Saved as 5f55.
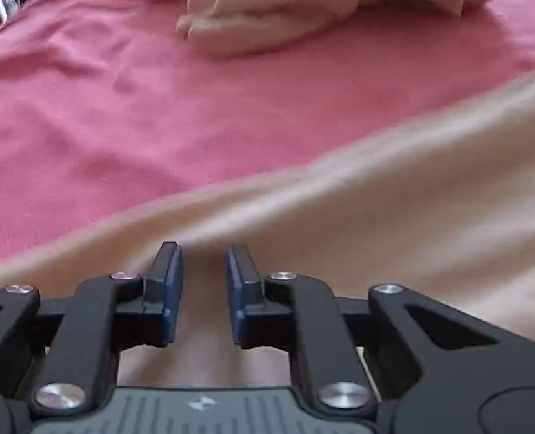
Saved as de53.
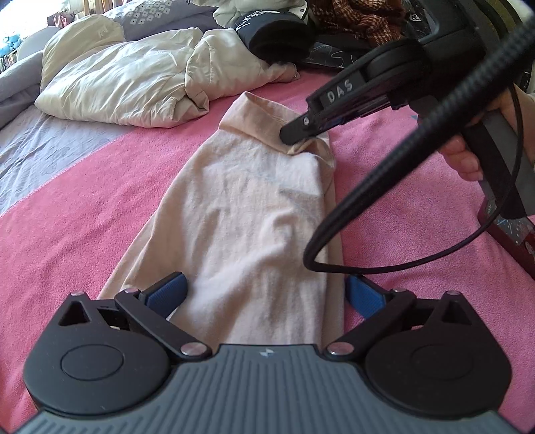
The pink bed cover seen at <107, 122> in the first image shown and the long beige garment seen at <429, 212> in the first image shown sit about 7.5 inches from each other.
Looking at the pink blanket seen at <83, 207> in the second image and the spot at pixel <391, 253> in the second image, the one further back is the pink blanket seen at <83, 207> in the second image.
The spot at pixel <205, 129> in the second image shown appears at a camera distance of 10.4 inches.
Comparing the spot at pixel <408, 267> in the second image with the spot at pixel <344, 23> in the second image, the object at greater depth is the spot at pixel <344, 23> in the second image.
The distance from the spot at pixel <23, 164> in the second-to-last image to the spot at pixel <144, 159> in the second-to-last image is 2.8 inches.
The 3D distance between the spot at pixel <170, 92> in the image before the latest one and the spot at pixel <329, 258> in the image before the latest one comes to 7.0 inches.
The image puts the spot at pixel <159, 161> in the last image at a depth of 8.8 inches.
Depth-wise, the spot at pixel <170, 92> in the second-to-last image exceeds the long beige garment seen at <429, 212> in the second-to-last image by 4.9 inches.
